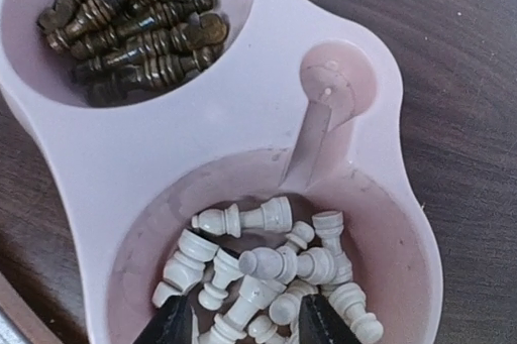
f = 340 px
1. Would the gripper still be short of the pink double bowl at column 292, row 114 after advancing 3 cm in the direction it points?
yes
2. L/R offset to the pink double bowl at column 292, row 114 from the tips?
1.7 cm to the right or so.
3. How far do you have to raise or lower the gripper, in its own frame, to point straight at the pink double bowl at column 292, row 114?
Move the gripper 4.2 cm up.
